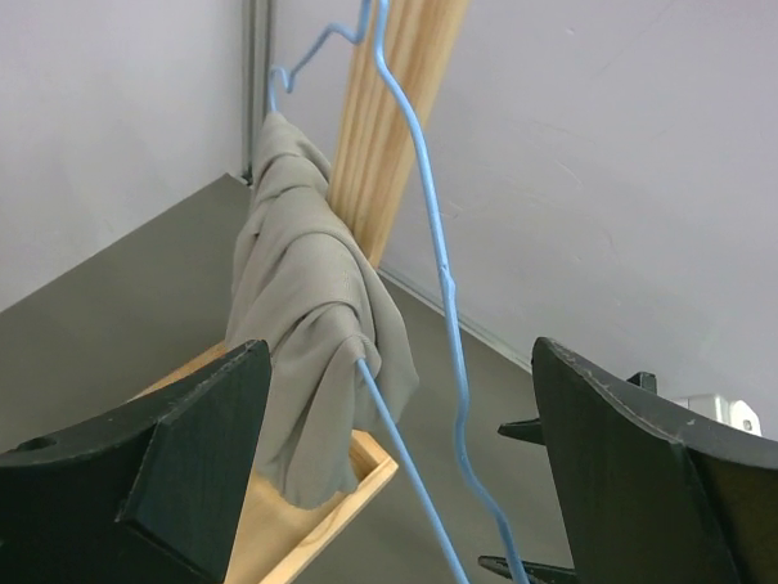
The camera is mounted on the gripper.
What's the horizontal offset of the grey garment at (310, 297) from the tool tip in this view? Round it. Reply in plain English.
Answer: Roughly 5 cm left.
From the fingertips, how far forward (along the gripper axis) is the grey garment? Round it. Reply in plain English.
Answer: Estimated 9 cm.
